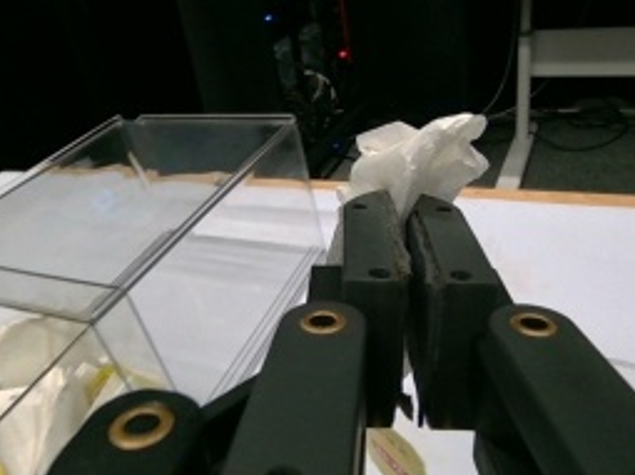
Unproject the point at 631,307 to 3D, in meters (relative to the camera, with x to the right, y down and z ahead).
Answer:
(0.185, 0.041, 0.308)

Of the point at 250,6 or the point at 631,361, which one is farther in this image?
the point at 250,6

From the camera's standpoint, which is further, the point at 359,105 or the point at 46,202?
the point at 359,105

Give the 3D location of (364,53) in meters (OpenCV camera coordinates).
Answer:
(0.167, -0.645, 1.866)

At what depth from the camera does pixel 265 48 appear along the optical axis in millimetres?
1507

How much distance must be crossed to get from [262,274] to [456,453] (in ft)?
0.481

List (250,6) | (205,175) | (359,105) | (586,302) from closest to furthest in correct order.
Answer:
(586,302) < (205,175) < (250,6) < (359,105)

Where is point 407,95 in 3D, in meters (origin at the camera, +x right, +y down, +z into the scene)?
(0.299, -0.472, 1.769)

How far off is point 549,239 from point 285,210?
184mm

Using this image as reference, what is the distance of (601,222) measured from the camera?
1.225ft

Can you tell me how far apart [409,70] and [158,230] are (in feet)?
4.642

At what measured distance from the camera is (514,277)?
346 millimetres

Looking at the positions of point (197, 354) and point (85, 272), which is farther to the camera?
point (85, 272)

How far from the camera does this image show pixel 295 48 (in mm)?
1809

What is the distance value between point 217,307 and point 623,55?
5.523 ft

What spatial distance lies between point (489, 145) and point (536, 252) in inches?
61.44

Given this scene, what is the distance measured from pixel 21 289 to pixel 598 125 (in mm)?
1963

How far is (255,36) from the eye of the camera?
148.9 centimetres

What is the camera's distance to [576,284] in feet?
1.084

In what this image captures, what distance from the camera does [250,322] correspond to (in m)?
0.323

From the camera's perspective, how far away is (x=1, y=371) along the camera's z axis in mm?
252

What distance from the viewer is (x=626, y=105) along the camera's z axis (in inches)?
74.04

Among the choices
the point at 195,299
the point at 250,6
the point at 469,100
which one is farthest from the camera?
the point at 469,100
